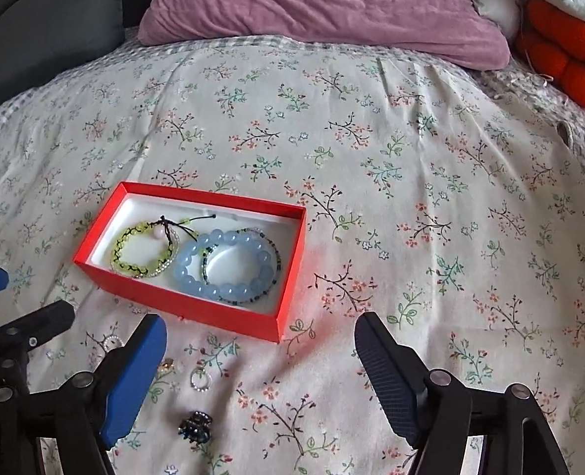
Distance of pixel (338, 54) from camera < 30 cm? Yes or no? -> No
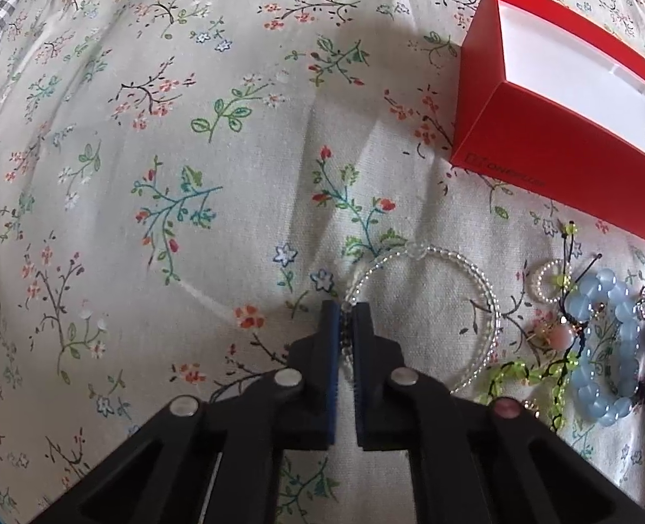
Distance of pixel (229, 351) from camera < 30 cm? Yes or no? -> Yes
